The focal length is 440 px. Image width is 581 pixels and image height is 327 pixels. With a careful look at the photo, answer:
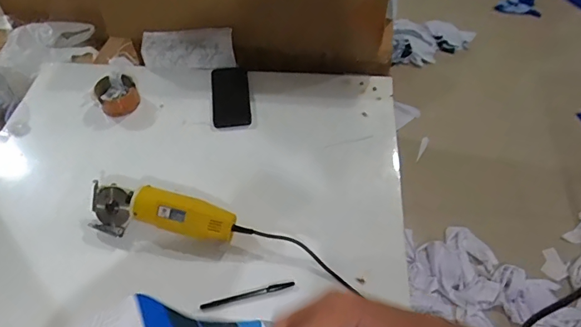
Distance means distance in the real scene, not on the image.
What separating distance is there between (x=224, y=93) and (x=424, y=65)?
1521mm

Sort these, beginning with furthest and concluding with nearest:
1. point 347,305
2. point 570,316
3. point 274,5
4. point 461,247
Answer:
point 461,247 > point 570,316 > point 274,5 > point 347,305

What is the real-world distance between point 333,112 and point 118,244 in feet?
1.572

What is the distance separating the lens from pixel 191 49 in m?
0.972

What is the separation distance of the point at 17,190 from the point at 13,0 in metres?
0.907

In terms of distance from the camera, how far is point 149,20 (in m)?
1.000

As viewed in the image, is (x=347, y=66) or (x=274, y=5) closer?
(x=274, y=5)

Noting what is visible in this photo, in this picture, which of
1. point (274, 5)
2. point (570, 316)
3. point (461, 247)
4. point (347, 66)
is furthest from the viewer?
point (461, 247)

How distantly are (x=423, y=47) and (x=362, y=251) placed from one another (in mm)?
1693

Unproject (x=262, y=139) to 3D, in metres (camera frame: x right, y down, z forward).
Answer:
(-0.056, -0.047, 0.876)

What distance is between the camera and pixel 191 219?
2.320 ft

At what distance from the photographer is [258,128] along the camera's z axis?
894mm

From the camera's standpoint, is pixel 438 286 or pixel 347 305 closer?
pixel 347 305

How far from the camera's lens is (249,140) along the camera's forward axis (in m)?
0.875

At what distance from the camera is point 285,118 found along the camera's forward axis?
0.903 m

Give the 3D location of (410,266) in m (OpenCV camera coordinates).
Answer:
(0.401, 0.341, 1.475)

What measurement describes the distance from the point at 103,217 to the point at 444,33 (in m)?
1.962

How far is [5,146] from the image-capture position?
86.7 cm

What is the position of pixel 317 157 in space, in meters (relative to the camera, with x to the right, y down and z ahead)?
(0.053, -0.012, 0.876)

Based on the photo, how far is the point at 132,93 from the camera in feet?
3.048

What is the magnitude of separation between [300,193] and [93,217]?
0.368 meters

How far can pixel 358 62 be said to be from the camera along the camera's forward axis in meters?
0.966
